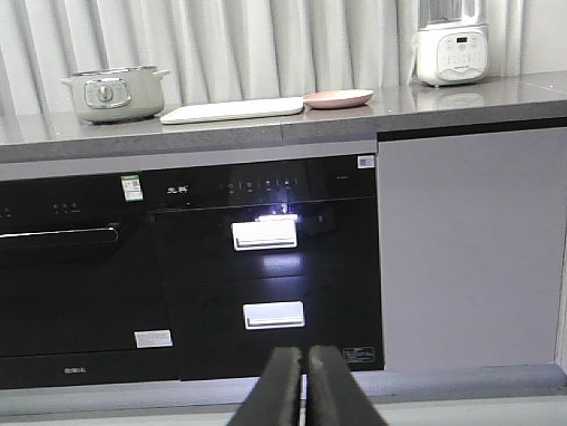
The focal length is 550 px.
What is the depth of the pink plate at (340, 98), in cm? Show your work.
True span: about 17.3 cm
Endpoints: (304, 101), (370, 97)
Apparent span = sqrt((370 - 304)^2 + (101 - 97)^2) = 66 px
Depth = focal length * true span / apparent span = 550 * 17.3 / 66 = 144.2 cm
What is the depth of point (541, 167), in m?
1.328
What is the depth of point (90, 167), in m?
1.378
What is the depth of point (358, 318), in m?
1.519
